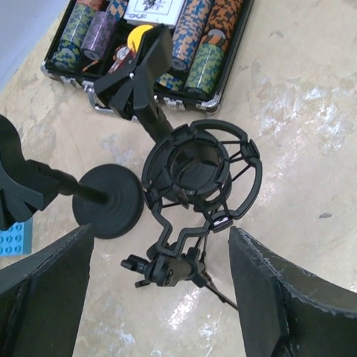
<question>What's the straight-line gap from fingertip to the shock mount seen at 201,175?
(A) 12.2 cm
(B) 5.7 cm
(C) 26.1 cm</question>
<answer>A</answer>
